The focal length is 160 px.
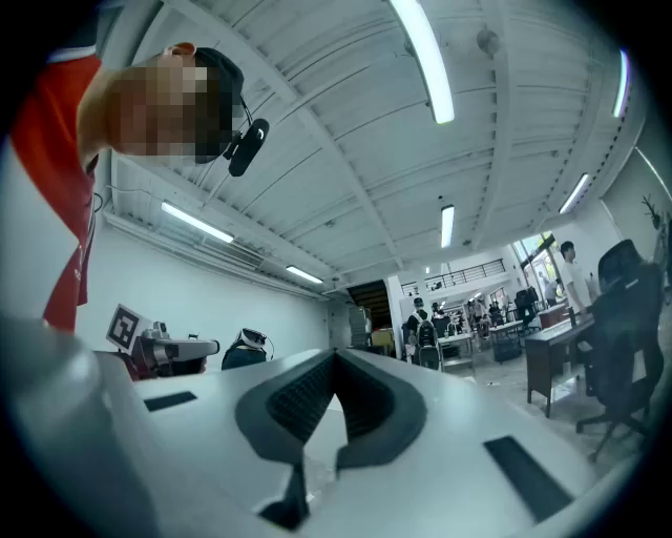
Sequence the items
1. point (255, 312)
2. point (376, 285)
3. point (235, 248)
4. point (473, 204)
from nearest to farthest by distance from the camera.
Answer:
point (473, 204)
point (235, 248)
point (255, 312)
point (376, 285)

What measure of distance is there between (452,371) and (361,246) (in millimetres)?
3666

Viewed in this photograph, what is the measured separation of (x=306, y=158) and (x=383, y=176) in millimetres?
996

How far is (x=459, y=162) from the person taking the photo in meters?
1.537

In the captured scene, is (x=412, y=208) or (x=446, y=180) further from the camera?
(x=412, y=208)

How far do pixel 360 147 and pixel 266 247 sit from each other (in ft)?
8.363

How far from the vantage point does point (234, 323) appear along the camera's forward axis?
3.172 metres

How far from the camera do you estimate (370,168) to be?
1.740m

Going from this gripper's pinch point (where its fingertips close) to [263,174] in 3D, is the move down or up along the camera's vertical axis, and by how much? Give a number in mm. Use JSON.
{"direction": "up", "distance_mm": 1236}

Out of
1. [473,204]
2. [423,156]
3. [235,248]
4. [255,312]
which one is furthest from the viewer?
[255,312]

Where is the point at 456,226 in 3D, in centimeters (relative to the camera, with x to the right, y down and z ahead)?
(246.4, -90.8, 279.8)

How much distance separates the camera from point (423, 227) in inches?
111.88

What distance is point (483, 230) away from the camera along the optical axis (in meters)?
2.540

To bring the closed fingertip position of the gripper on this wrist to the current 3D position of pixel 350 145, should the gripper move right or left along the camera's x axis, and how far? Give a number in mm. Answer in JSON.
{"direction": "right", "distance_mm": 137}

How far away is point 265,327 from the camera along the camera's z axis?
3.820 m

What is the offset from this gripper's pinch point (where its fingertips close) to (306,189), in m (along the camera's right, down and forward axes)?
(-0.427, -1.137, 1.874)

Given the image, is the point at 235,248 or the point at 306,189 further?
the point at 235,248

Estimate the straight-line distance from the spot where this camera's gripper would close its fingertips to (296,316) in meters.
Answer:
5.117

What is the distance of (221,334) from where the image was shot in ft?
9.288

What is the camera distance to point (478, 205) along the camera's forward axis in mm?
2208

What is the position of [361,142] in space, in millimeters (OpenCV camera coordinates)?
(254, -1379, 1430)

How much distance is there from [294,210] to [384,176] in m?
1.403

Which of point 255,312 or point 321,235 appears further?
point 255,312

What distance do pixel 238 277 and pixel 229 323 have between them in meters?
1.086

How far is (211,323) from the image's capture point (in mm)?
2721

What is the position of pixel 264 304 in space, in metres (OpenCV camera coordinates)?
(-1.994, 0.924, 3.980)

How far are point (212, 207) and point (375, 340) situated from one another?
4557mm
